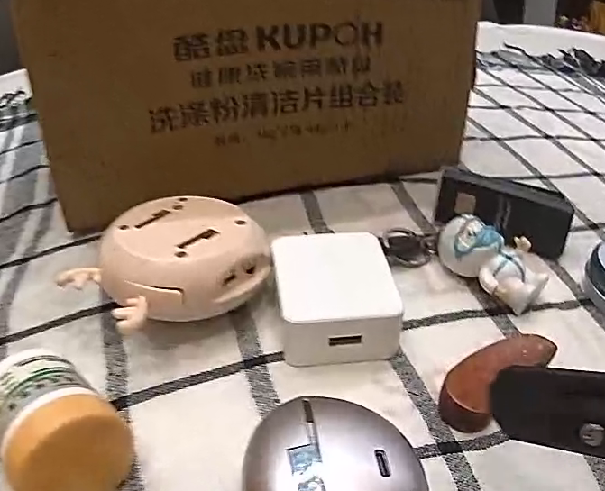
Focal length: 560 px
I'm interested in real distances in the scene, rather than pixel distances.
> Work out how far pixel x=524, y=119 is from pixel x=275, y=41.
26.5cm
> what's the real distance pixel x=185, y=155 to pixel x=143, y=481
16.2cm
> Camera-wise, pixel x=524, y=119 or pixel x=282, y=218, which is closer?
pixel x=282, y=218
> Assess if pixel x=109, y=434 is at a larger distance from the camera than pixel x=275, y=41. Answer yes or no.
no
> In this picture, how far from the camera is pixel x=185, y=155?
26.8cm
